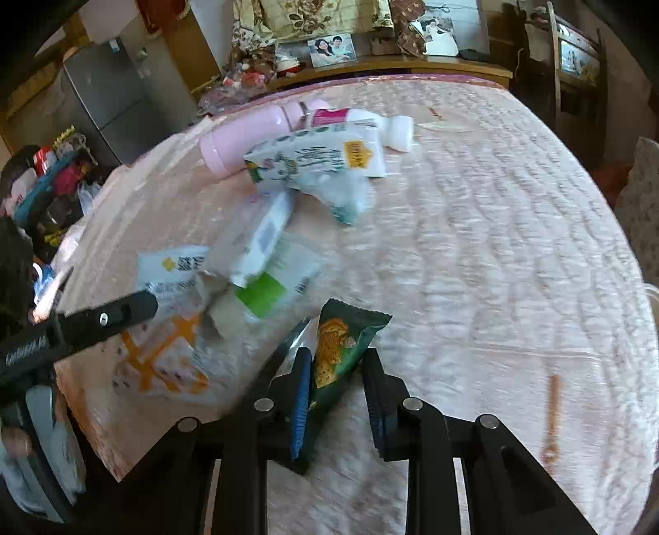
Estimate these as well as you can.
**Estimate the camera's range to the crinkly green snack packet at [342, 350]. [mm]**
109 mm

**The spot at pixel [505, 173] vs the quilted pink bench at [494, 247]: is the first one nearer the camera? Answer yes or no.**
no

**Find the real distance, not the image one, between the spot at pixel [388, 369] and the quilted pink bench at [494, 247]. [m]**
0.107 m

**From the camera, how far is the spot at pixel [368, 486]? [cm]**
9.3 cm

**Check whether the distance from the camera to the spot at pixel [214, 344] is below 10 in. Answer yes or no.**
yes

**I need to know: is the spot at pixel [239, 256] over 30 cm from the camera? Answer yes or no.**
no

